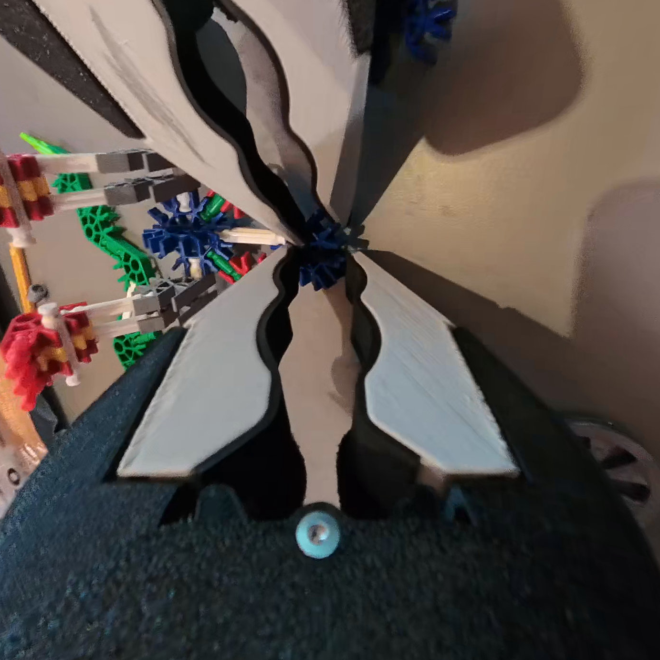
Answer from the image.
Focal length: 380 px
farther item, the toy model located at (98, 223) vs the white rod located at (252, 237)	toy model
the small blue toothed connector located at (324, 249) to point (336, 596) depth separation (centimetres)	9
true distance the toy model located at (98, 223) to the white rod located at (252, 237) (centimetres)	11
d(point (412, 347), the small blue toothed connector located at (324, 249)) (centimetres)	7
extra camera distance point (68, 294) compared to point (190, 586) (centimetres)	19
viewer distance to point (168, 231) (centimetres)	15
nearest pick (point (43, 17), point (577, 77))	point (43, 17)
